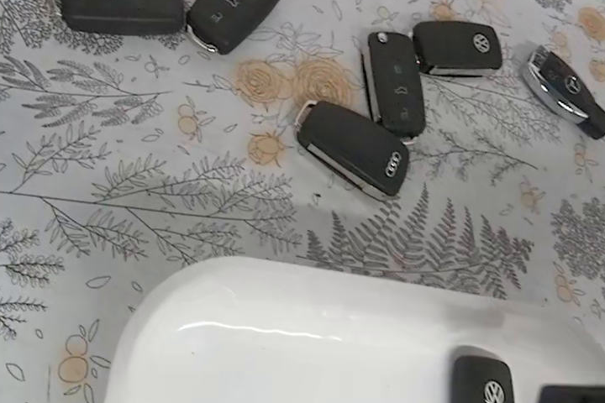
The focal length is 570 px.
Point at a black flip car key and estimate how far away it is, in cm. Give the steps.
Pixel: (388, 50)
Opposite edges: (384, 32), (403, 139)
Size in pixels = √((403 - 384)² + (139 - 32)²) = 109 px
True size ≈ 6.6 cm
Distance from the camera = focal length × true size / size in pixels = 570 × 6.6 / 109 = 34.5 cm
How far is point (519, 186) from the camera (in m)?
0.38
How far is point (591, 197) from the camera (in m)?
0.40
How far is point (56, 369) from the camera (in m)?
0.26
